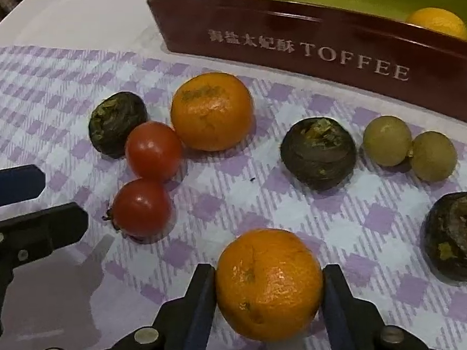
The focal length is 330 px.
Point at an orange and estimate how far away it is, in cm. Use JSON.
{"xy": [267, 273], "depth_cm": 10.2}
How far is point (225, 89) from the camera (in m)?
0.148
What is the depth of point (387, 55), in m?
0.147
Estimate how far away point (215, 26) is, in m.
0.179
